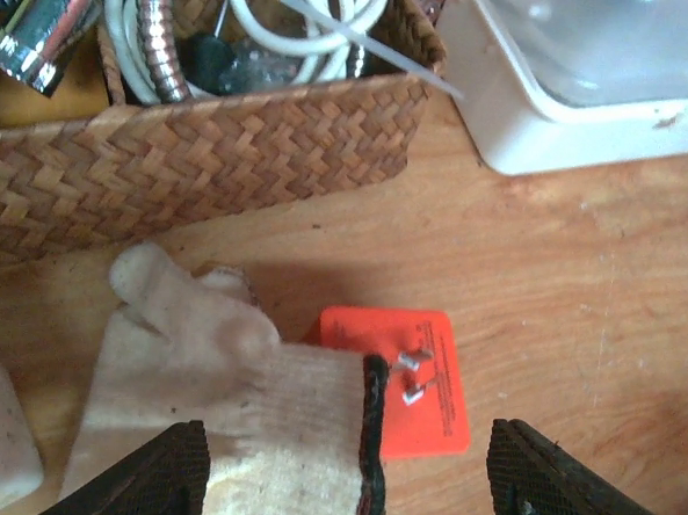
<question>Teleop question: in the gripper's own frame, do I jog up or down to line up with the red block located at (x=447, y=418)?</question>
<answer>Down</answer>
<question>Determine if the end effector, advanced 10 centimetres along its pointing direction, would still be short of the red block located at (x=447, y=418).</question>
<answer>Nope</answer>
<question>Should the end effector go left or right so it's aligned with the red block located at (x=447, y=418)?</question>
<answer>Right</answer>
